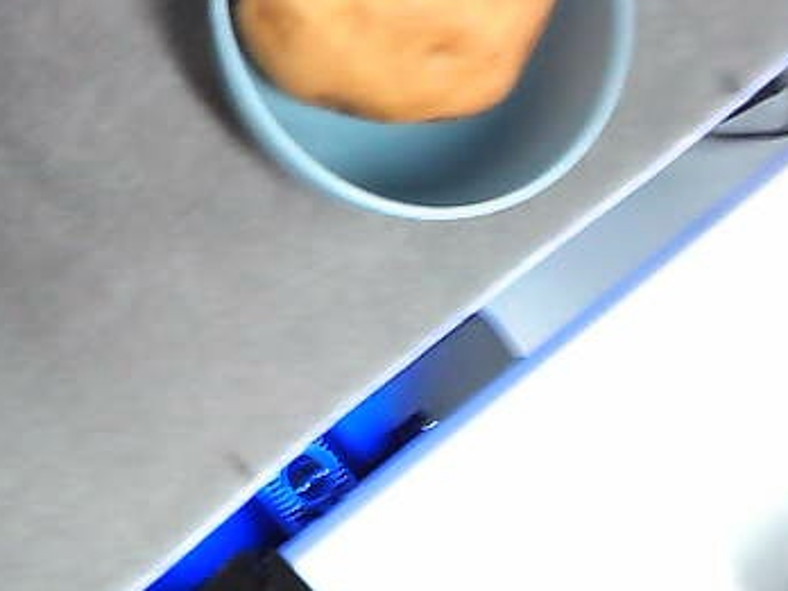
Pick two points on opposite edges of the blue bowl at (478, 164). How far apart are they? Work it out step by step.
Real size ≈ 11.8 cm
Edge pixels: (213, 27), (632, 27)
Size in the image = 632 - 213 = 419 px
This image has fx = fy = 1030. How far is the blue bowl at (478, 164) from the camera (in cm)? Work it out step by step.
Depth = focal length * real size / size in the image = 1030 * 11.8 / 419 = 29.0 cm
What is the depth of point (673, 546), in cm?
33.9
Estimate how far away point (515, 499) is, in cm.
32.8
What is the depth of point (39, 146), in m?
0.305
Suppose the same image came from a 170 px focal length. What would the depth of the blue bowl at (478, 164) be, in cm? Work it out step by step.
Depth = focal length * real size / size in the image = 170 * 11.8 / 419 = 4.8 cm
